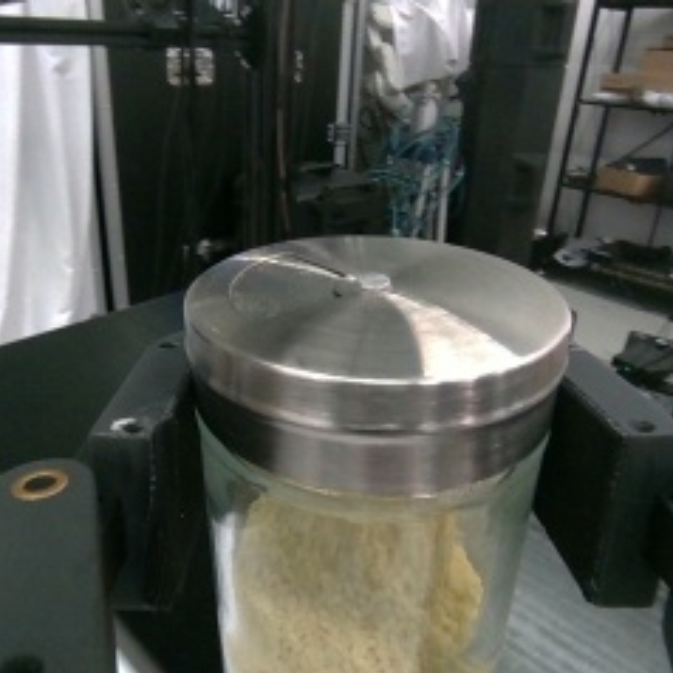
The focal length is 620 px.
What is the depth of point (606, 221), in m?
3.004
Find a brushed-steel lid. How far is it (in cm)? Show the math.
Pixel: (380, 346)
Edges: (193, 366), (564, 366)
Size in the image = 564 − 193 = 371 px
Real size ≈ 4.5 cm
Depth = focal length × real size / size in the image = 620 × 4.5 / 371 = 7.5 cm
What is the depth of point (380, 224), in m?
2.138
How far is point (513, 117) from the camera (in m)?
2.140
